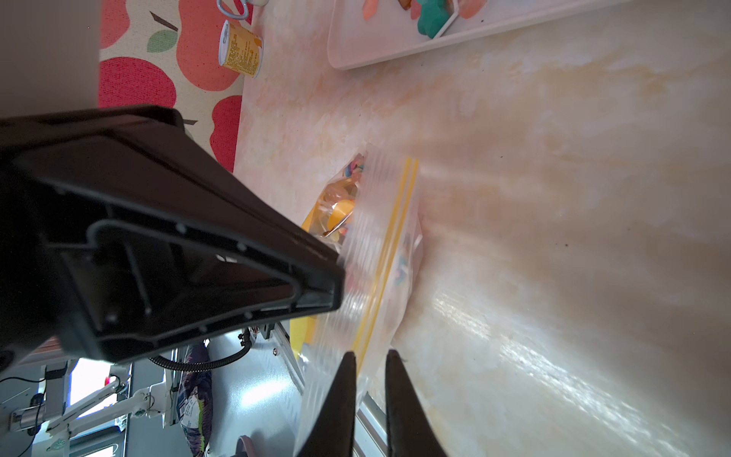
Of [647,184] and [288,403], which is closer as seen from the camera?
[647,184]

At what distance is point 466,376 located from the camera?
16.5cm

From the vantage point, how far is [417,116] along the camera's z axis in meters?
0.206

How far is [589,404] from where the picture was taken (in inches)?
4.76

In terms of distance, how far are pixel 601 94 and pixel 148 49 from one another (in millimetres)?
734

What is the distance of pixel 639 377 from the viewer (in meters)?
0.110

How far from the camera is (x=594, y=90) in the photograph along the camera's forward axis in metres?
0.126

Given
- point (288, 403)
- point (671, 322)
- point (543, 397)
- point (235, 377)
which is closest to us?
point (671, 322)

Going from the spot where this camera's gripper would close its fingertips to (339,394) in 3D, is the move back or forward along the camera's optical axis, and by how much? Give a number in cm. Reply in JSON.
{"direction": "back", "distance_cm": 2.2}

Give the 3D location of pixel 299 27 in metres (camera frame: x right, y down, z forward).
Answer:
(-0.102, -0.272, 0.384)

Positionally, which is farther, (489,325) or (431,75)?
(431,75)

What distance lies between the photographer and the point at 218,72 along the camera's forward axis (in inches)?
23.56

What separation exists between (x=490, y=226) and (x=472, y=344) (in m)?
0.071

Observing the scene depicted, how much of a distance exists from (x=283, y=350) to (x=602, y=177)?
0.386 meters

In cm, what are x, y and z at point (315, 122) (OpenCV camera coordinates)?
(-6.6, -11.8, 32.8)

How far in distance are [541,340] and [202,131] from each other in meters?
0.728

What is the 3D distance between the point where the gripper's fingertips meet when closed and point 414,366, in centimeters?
11.9

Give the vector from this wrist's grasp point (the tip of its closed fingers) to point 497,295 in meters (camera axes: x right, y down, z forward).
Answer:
(0.078, -0.009, 0.059)

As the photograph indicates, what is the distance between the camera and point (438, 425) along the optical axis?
0.583ft

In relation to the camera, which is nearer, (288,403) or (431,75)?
(431,75)

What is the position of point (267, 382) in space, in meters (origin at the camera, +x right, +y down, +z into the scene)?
(-0.155, 0.234, 0.397)

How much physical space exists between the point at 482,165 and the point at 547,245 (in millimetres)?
58

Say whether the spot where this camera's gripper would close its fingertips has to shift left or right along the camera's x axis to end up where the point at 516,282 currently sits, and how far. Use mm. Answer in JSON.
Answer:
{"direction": "right", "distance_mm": 85}

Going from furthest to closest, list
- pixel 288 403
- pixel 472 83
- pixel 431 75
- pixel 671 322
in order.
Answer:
1. pixel 288 403
2. pixel 431 75
3. pixel 472 83
4. pixel 671 322

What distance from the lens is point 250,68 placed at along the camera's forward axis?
505mm

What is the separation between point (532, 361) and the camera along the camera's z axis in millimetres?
139

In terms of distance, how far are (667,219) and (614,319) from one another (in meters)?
0.045
